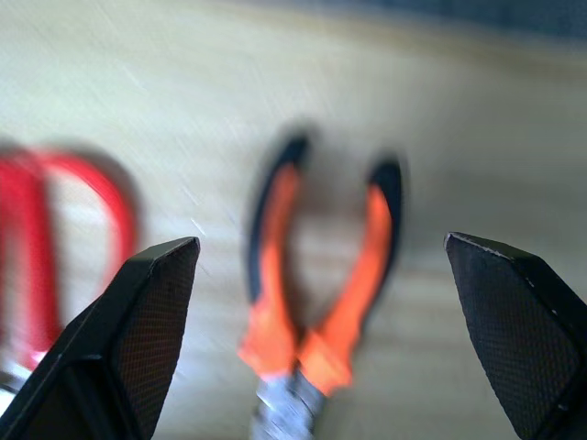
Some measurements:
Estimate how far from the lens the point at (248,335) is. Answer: 15.1 centimetres
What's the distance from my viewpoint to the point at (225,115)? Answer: 15.2 centimetres
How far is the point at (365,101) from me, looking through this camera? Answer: 15.3 centimetres
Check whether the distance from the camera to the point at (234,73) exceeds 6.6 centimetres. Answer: yes
